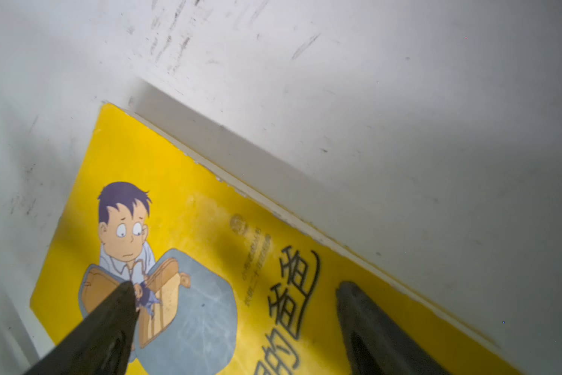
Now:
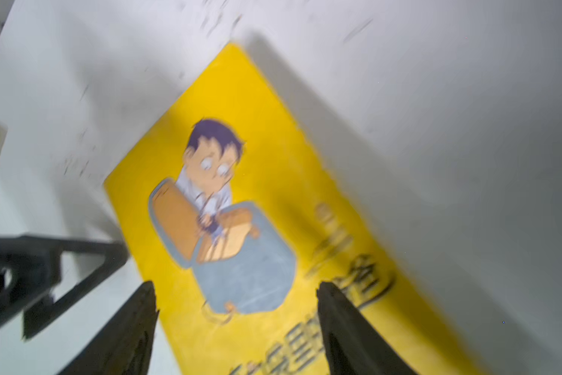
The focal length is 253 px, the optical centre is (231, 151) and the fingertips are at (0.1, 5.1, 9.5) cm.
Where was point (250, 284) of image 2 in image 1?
[198, 344]
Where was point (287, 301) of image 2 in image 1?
[239, 342]
